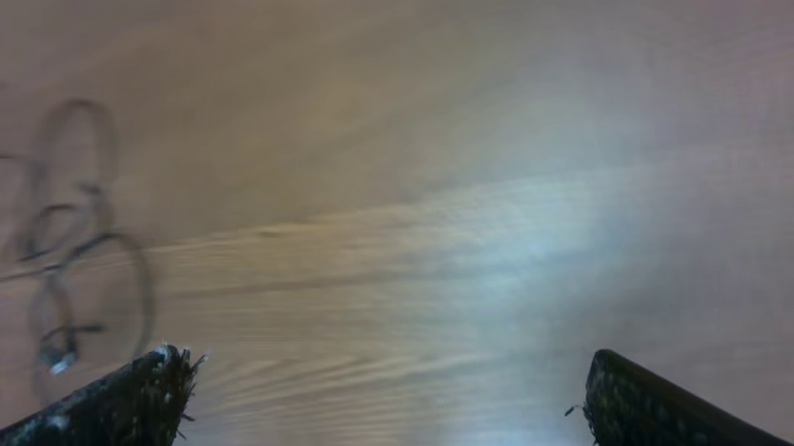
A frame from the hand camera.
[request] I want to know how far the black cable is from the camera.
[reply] 68.3 cm
